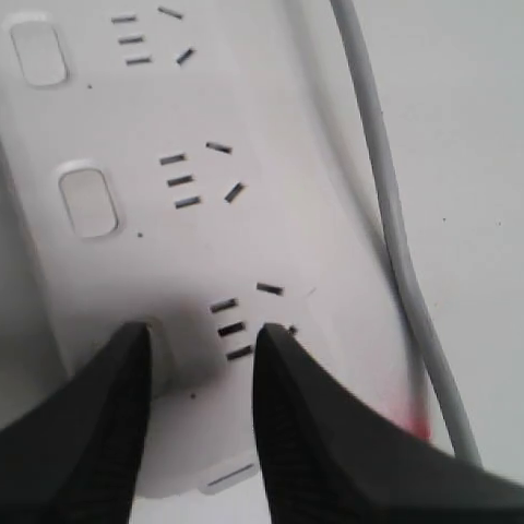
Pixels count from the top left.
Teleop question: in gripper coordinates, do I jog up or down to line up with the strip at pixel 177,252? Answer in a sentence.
To aim directly at the strip at pixel 177,252, the end effector must shift, in its own frame, up.
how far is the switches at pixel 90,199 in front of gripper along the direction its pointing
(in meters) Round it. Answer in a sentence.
Projected onto the approach axis, the distance from the fingertips to the switches at pixel 90,199 comes to 0.03 meters.
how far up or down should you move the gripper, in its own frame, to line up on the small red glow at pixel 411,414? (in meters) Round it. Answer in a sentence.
The gripper's vertical error to the small red glow at pixel 411,414, expressed in its own frame, is 0.05 meters down.
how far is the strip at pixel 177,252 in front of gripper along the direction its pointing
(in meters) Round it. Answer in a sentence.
Projected onto the approach axis, the distance from the fingertips to the strip at pixel 177,252 comes to 0.03 meters.
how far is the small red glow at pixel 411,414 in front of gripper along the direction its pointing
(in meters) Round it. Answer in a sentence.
Projected onto the approach axis, the distance from the fingertips to the small red glow at pixel 411,414 comes to 0.05 meters.
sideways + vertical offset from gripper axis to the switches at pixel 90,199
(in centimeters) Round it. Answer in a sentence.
The alignment correction needed for the switches at pixel 90,199 in the tool frame is 3 centimeters left and 4 centimeters up.
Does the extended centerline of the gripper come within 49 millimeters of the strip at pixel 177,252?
Yes.
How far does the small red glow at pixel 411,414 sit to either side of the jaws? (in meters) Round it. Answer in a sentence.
Centering the tool tip on the small red glow at pixel 411,414 calls for a sideways translation of 0.07 meters right.
